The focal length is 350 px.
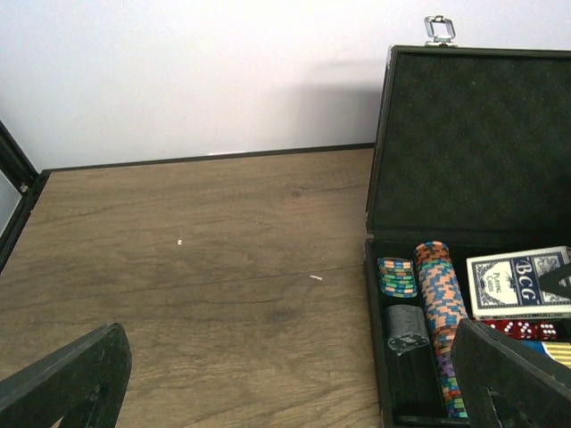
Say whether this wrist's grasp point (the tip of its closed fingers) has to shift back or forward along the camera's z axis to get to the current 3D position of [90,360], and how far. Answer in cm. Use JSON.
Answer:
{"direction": "back", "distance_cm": 1.8}

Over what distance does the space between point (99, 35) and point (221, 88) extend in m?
0.167

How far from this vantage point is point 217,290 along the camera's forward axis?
1.338ft

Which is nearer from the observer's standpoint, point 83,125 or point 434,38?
point 434,38

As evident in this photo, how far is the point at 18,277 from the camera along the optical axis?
0.418 metres

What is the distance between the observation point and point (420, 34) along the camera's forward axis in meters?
0.484

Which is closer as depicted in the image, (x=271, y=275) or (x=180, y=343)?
(x=180, y=343)

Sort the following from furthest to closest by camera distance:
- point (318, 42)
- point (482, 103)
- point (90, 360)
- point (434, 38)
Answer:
point (318, 42)
point (482, 103)
point (434, 38)
point (90, 360)

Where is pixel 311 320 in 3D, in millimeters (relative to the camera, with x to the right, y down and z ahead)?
(25, 113, 383)

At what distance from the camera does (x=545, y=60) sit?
0.327 meters

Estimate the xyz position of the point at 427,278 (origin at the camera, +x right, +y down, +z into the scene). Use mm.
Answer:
(149, 66, 374)

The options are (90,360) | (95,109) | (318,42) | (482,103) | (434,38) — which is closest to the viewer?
(90,360)

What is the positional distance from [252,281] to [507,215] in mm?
311

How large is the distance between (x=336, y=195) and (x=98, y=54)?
37.7 cm

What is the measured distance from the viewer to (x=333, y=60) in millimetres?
501

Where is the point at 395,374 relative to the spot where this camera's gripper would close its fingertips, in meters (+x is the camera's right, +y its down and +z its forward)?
(0.103, 0.118, 0.242)

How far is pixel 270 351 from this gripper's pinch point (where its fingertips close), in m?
0.286

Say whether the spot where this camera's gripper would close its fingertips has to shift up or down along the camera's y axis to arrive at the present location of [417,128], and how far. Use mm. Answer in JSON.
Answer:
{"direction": "up", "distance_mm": 126}

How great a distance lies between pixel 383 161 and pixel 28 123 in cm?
52.0

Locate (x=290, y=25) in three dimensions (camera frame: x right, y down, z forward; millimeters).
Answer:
(2, -254, 460)

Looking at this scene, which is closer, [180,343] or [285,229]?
[180,343]

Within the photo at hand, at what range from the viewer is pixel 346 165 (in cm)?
55.7

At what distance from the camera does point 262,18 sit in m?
0.449

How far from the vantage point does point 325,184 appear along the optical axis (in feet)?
1.732

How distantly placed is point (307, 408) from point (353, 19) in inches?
18.44

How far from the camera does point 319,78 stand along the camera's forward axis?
0.519 meters

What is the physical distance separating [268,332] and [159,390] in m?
0.119
